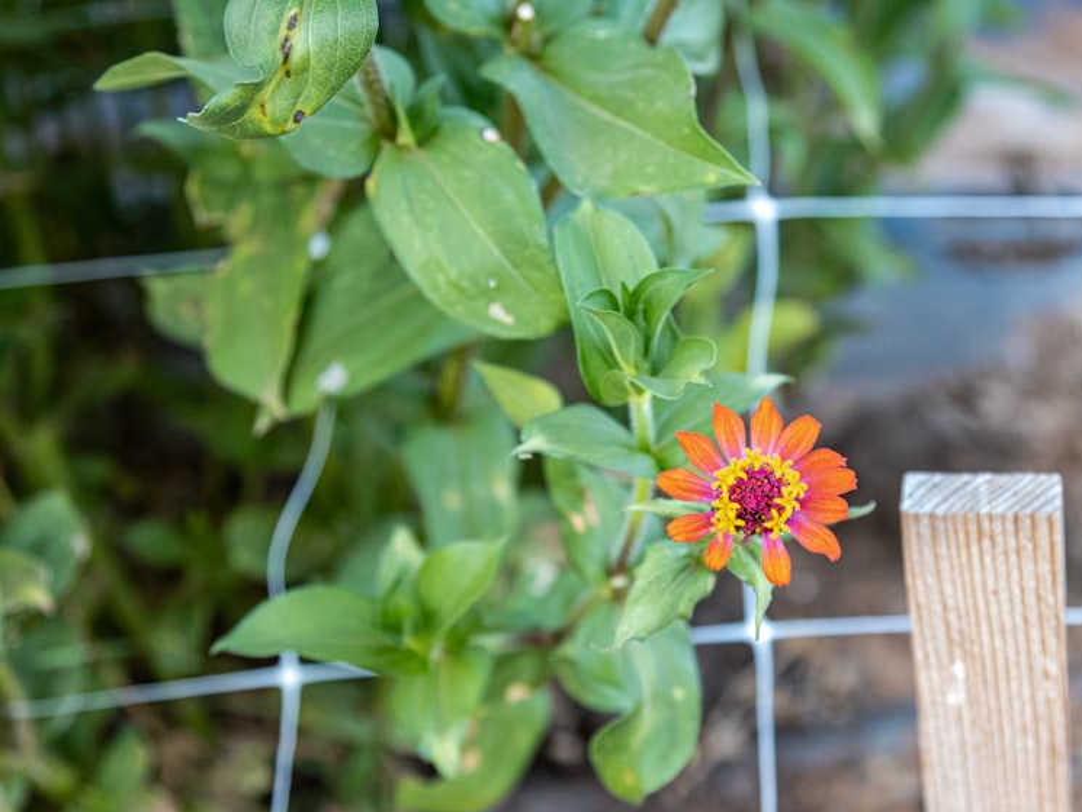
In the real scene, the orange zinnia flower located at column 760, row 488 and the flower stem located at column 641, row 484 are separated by 7.2 cm, point to point.
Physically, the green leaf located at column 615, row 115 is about 8.4 cm in length.
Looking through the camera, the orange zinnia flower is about 49.5 cm away.
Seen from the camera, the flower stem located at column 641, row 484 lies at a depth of 55.9 cm.
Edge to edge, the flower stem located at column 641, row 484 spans 0.5 cm.
